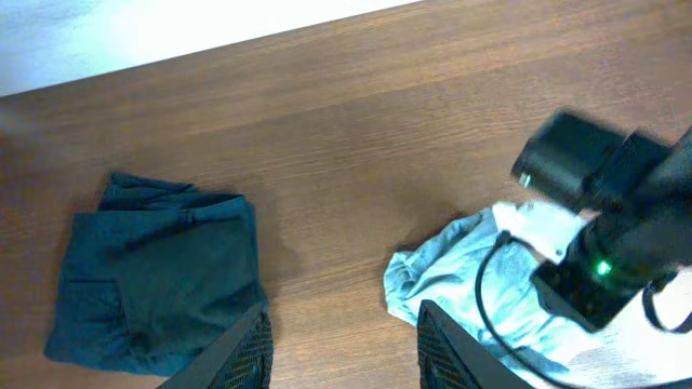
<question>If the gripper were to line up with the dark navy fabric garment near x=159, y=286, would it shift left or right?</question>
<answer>left</answer>
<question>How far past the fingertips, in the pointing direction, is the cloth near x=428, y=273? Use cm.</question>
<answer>approx. 28.9 cm</answer>
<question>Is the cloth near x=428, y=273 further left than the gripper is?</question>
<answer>no</answer>
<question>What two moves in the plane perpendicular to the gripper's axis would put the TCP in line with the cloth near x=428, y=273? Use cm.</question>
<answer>10.4 cm right; 21.7 cm down</answer>
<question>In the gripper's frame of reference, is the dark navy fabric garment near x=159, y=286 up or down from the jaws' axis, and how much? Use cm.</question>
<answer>21.8 cm down</answer>
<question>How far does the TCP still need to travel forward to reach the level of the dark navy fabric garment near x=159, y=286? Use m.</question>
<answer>approx. 0.263 m</answer>
